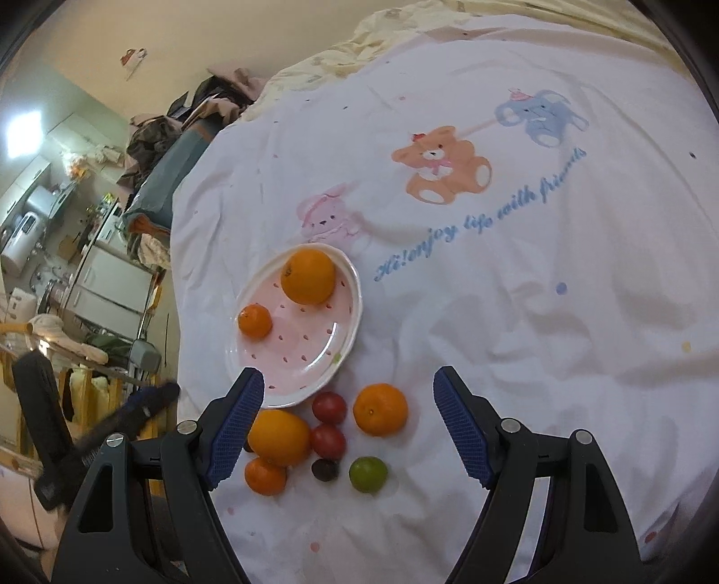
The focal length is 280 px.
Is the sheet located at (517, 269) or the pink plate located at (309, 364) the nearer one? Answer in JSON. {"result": "sheet"}
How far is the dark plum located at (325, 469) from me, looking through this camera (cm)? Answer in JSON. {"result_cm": 21.4}
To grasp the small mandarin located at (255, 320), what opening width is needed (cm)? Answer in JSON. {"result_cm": 4.5}
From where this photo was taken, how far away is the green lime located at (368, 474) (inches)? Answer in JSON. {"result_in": 7.3}
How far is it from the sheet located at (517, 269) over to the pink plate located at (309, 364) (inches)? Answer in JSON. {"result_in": 8.8}
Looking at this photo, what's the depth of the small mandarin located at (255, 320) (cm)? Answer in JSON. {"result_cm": 32.0}
